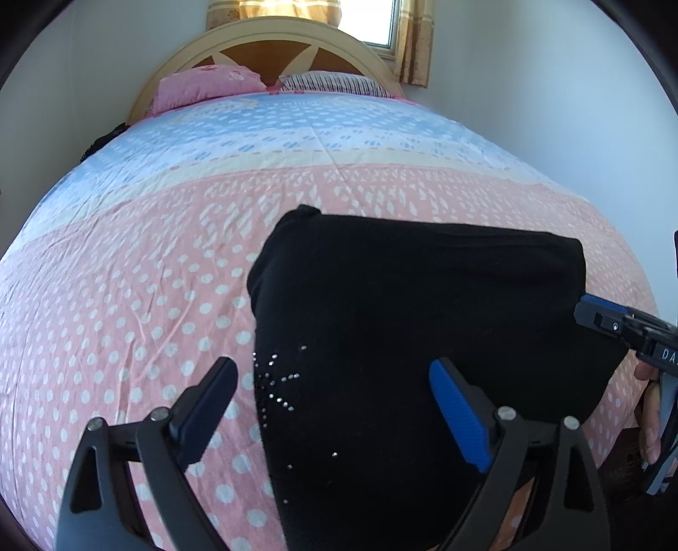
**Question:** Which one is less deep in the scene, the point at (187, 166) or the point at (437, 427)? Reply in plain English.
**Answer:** The point at (437, 427) is closer.

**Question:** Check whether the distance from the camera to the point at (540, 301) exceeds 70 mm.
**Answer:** Yes

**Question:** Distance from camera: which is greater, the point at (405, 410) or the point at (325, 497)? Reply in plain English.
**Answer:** The point at (405, 410) is further.

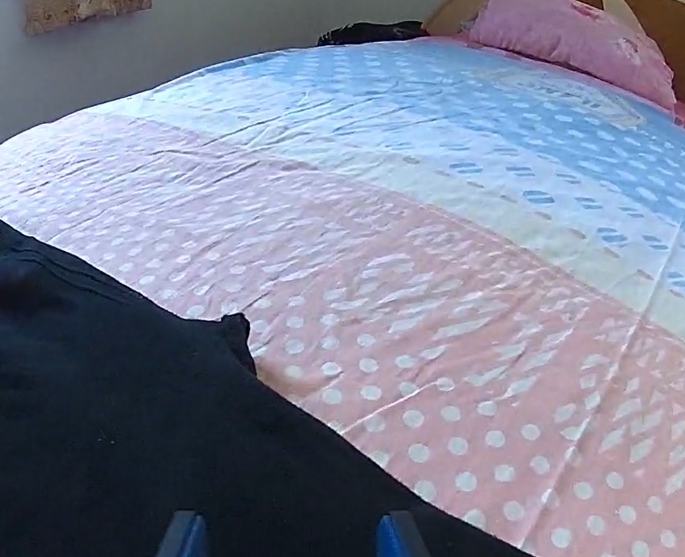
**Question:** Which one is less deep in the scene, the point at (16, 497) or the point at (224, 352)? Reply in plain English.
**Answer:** The point at (16, 497) is closer.

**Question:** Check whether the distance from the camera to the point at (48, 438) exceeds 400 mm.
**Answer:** No

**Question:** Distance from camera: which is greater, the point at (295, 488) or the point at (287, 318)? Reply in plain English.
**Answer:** The point at (287, 318) is further.

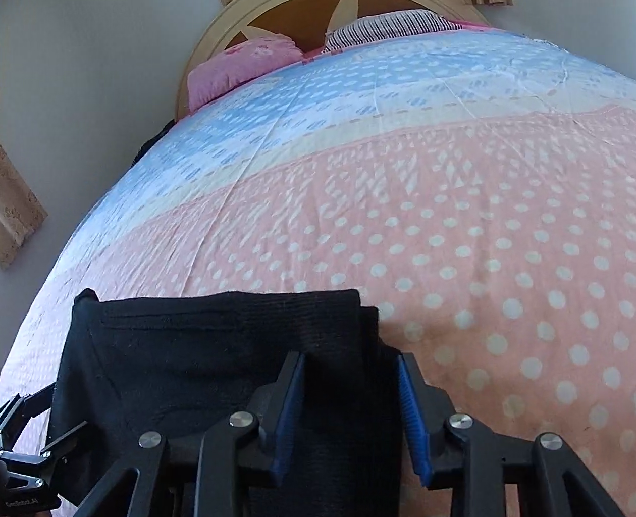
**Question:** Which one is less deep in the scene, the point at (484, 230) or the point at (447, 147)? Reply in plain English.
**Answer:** The point at (484, 230) is closer.

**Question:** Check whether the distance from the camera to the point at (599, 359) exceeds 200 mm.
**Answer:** No

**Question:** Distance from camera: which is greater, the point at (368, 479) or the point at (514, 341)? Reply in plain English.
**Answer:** The point at (514, 341) is further.

